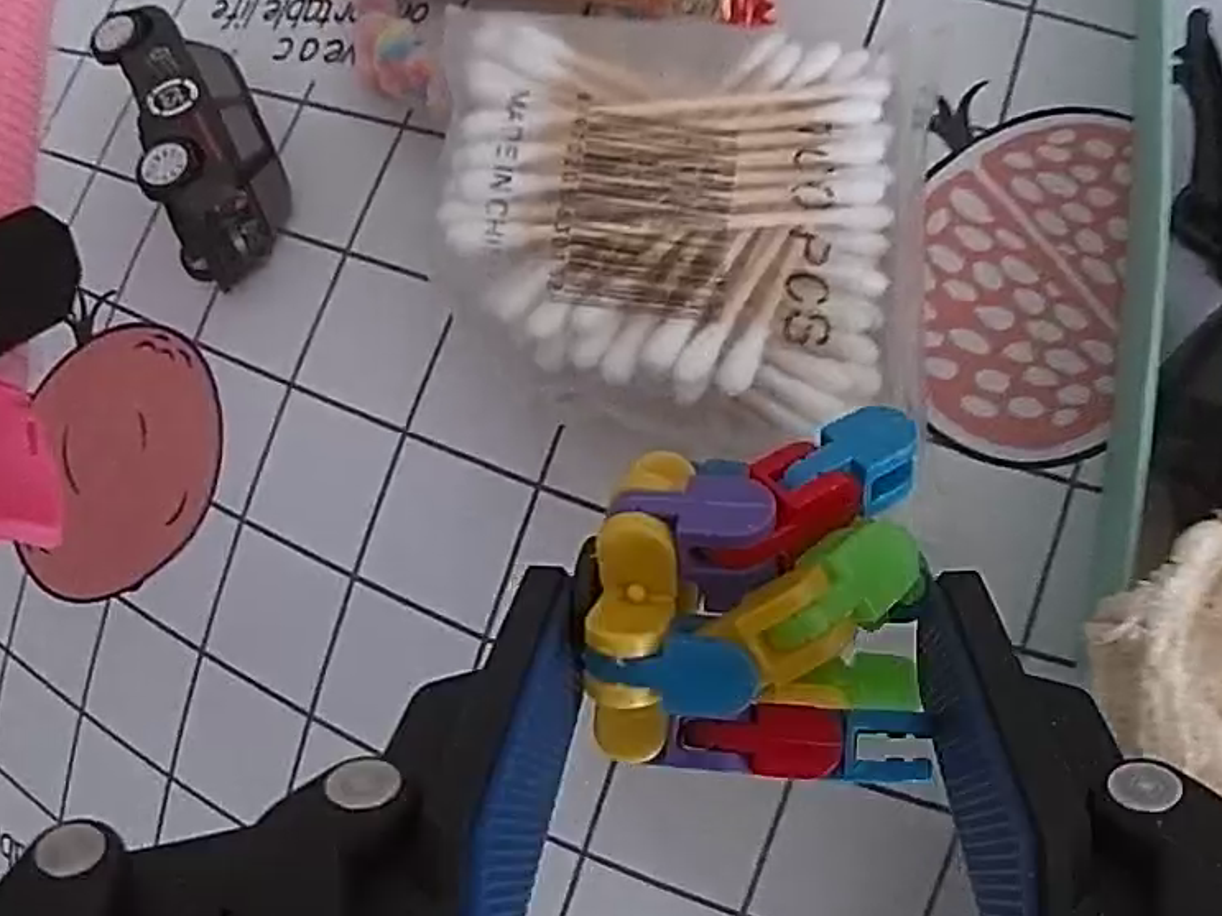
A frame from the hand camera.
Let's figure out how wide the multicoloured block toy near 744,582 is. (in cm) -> approximately 3.6 cm
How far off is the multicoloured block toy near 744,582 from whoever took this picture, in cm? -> approximately 11.1 cm
